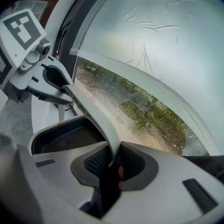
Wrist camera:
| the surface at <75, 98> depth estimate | 0.109 meters |
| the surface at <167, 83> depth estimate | 0.139 meters |
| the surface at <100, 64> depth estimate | 0.271 meters |
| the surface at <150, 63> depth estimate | 0.149 meters |
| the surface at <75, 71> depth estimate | 0.467 meters |
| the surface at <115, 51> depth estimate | 0.204 meters |
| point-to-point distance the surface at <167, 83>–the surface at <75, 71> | 0.620 meters |
